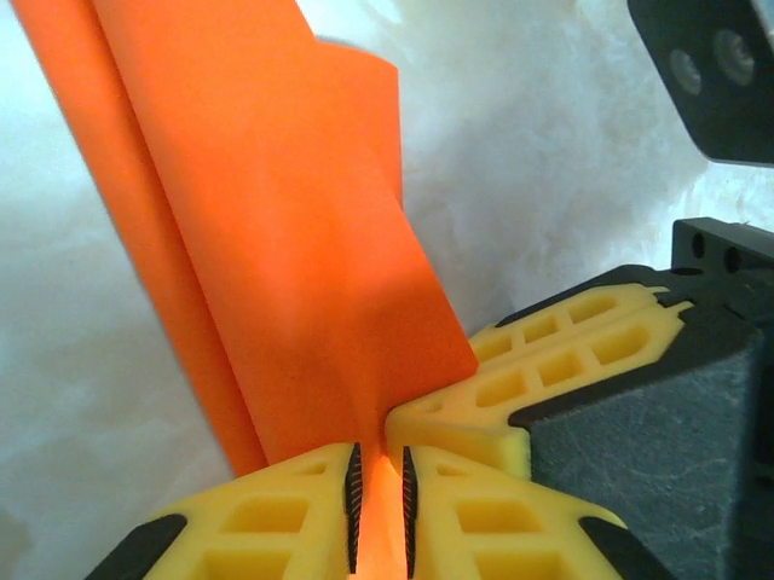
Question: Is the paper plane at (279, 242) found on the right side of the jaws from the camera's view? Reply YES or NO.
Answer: NO

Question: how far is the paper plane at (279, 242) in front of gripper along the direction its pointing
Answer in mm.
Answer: 14 mm

